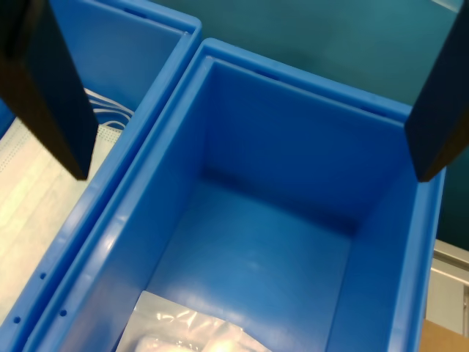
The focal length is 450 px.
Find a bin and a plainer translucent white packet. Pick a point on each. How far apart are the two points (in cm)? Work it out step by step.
Bin: pixel (269, 208), depth ≈ 37.5 cm
Plainer translucent white packet: pixel (162, 325), depth ≈ 30.9 cm
Difference across the image ≈ 10.8 cm
Depth difference = 37.5 − 30.9 = 6.6 cm
Total distance = √(difference across the image² + depth difference²) = √(10.8² + 6.6²) = 12.7 cm
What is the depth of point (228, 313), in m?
0.323
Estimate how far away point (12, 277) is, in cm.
30.4
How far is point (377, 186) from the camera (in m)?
0.320
